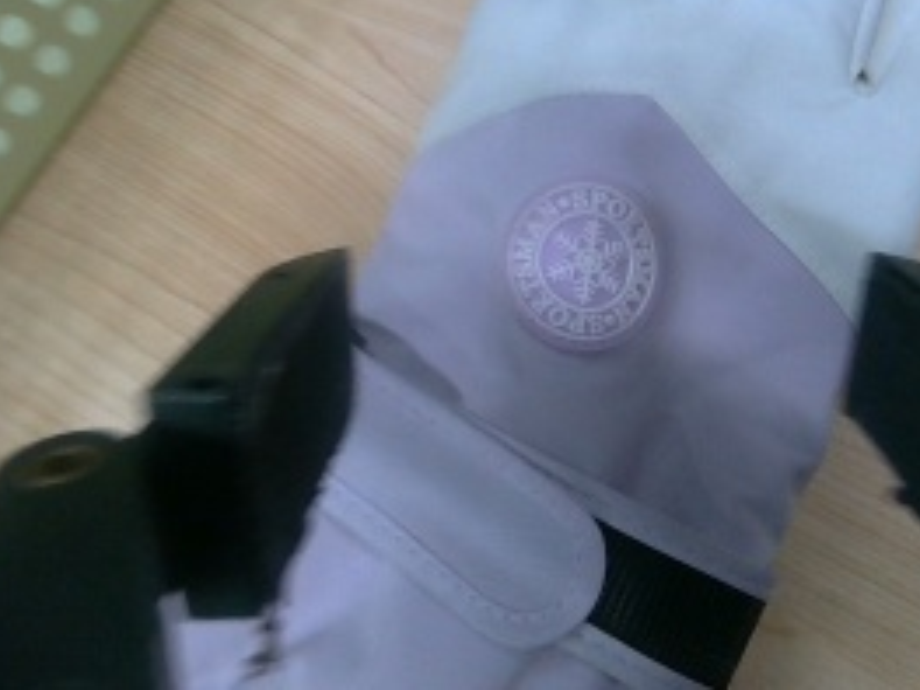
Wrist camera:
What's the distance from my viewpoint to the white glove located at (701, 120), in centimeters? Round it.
14 centimeters
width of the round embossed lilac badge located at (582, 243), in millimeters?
26 millimeters
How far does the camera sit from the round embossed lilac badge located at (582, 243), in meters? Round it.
0.13 meters
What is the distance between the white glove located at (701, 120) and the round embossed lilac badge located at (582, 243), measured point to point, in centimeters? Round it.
3 centimeters
